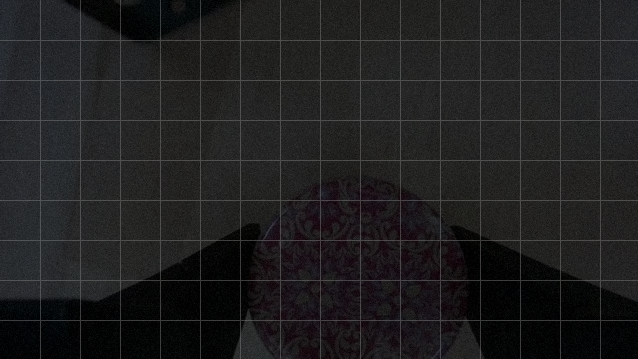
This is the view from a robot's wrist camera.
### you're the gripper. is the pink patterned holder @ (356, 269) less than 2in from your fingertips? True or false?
true

